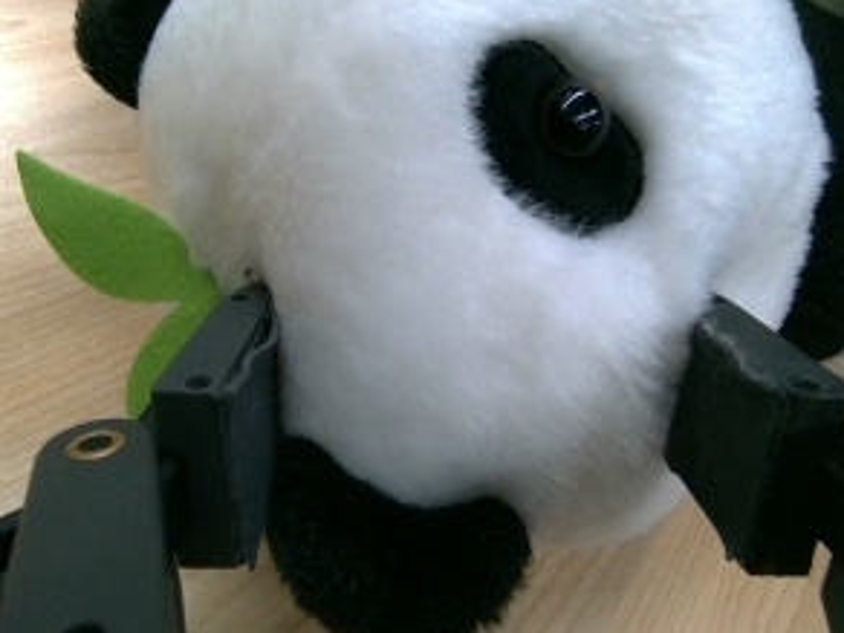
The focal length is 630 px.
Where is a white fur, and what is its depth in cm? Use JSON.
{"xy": [484, 330], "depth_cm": 7.2}
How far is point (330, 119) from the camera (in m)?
0.074
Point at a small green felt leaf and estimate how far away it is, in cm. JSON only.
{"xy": [117, 244], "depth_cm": 10.7}
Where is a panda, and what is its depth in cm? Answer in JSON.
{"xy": [504, 160], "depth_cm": 7.3}
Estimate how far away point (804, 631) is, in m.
0.154
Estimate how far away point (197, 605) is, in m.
0.117
